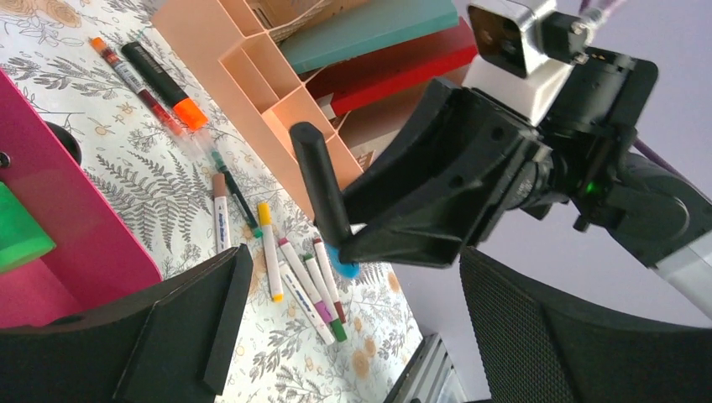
Camera-to-peach file organizer at 253,75 range (centimeters)? Roughly is fine.
Answer:
46
From the camera's point of view, is the orange-capped highlighter at 164,84 or the blue cap at 342,269 farther away?
Answer:
orange-capped highlighter
quick check: the point at 425,96 or the pink container at 67,217 closer to cam?
Answer:
pink container at 67,217
Which one's nearer, the point at 69,295 or the point at 358,280?
Answer:
point at 69,295
camera to the point at 439,266 distance pls
Answer in centimeters. Roughly is fine.
Answer:
23
In terms of depth, which comes first from the camera: the point at 123,77 or the point at 439,327?
Answer:
point at 123,77
How far does the camera sit from the point at 415,163 (centimeters)? Roughly is fine.
Answer:
23
